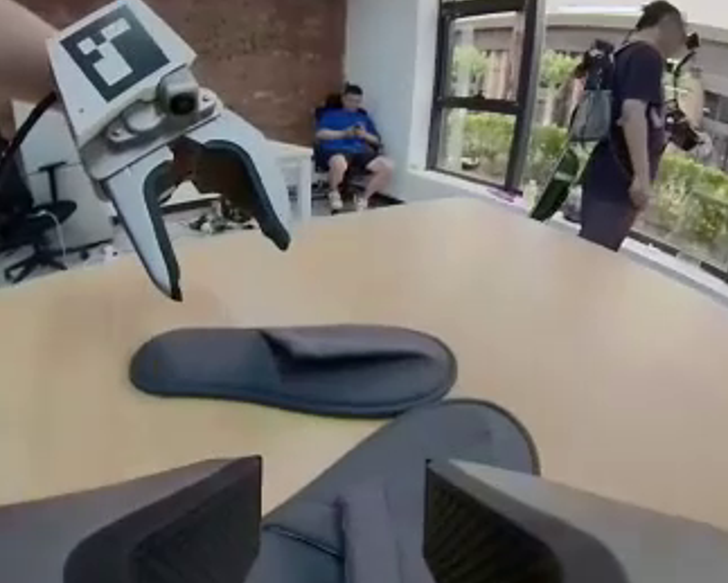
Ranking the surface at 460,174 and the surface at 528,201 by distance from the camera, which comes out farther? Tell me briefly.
The surface at 460,174.
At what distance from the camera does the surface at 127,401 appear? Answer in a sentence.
The depth is 221 mm.
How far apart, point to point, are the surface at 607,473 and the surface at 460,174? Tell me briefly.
About 3067 mm.
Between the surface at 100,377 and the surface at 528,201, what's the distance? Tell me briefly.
2487 mm
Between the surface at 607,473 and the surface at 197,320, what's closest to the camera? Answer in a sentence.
The nearer one is the surface at 607,473.
